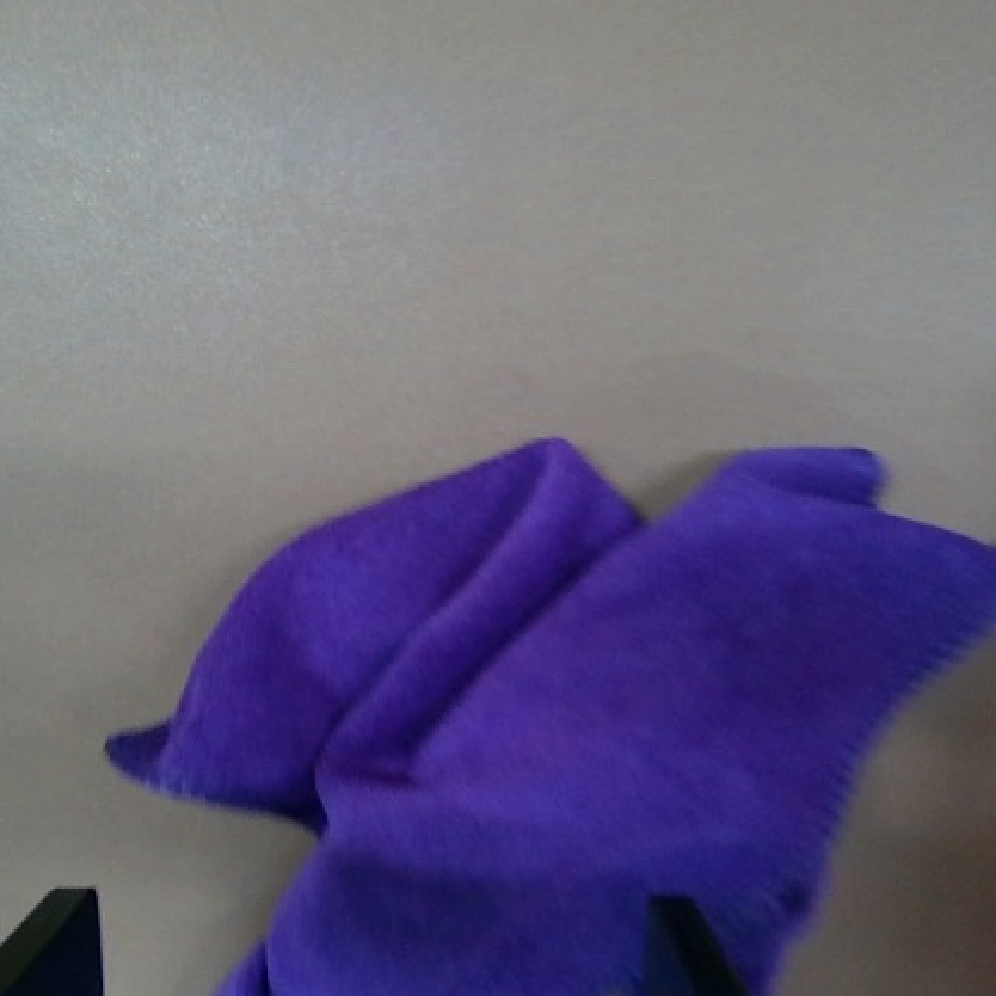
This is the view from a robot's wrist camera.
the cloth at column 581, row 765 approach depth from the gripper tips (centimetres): 2.4
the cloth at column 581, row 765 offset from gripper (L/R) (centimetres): 3.9 right
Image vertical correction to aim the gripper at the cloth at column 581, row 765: up
